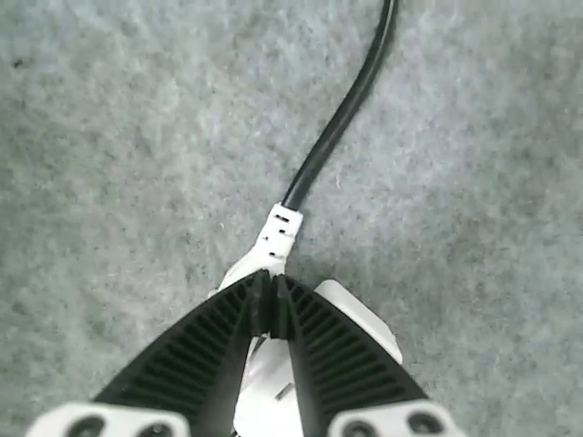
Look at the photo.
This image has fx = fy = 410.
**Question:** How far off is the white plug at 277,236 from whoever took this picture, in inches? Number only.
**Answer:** 5

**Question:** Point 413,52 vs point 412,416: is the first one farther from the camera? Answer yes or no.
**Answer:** Yes

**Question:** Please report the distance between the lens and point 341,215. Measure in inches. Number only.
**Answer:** 5

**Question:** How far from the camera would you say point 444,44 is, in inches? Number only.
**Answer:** 5

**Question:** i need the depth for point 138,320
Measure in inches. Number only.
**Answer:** 6

